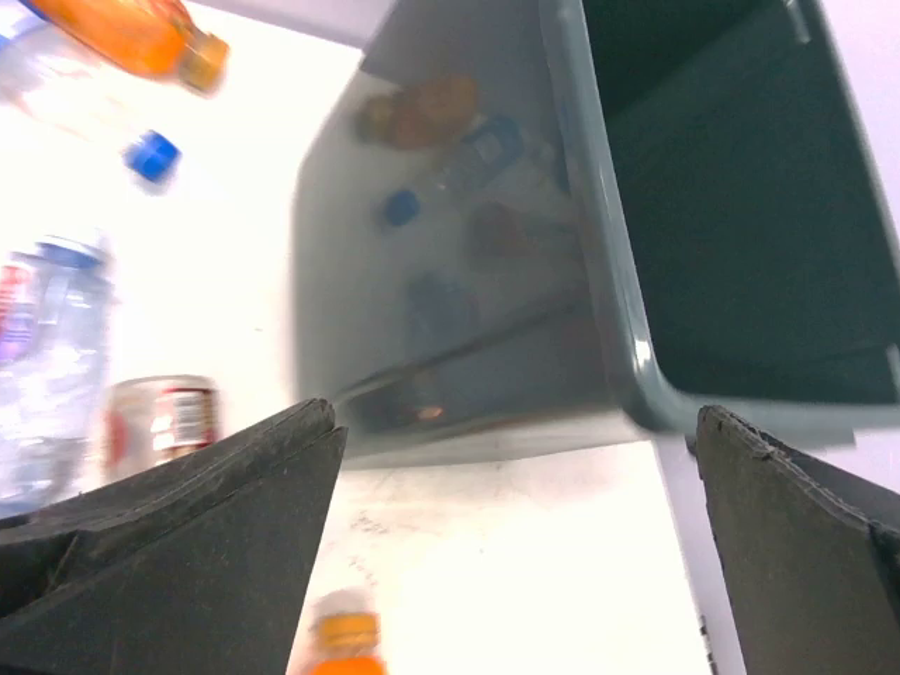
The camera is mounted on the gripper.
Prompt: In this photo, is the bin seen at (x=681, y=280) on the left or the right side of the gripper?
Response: Right.

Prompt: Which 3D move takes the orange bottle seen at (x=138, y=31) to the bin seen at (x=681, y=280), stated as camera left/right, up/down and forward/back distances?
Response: Right by 15.1 inches / down by 6.3 inches / forward by 3.0 inches.

